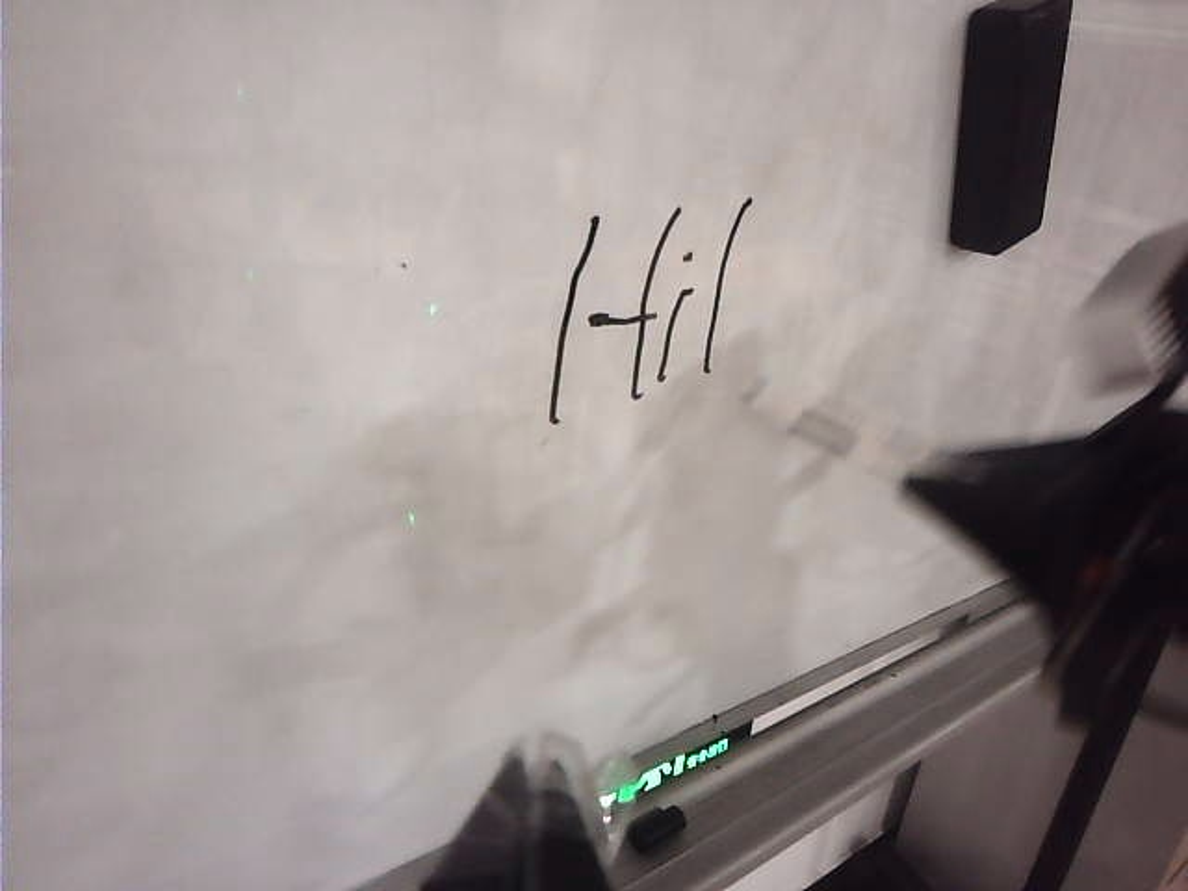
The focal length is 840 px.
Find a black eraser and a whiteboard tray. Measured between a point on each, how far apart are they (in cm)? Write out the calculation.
Black eraser: pixel (1010, 119), depth ≈ 41.5 cm
Whiteboard tray: pixel (891, 717), depth ≈ 61.4 cm
Offset in the image plane ≈ 35.7 cm
Depth offset = 61.4 - 41.5 = 19.9 cm
Straight-line distance = sqrt(offset in the image plane^2 + depth offset^2) = sqrt(35.7^2 + 19.9^2) = 40.9 cm
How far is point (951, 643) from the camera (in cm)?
70.5
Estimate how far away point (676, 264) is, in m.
0.357
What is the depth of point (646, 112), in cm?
31.7
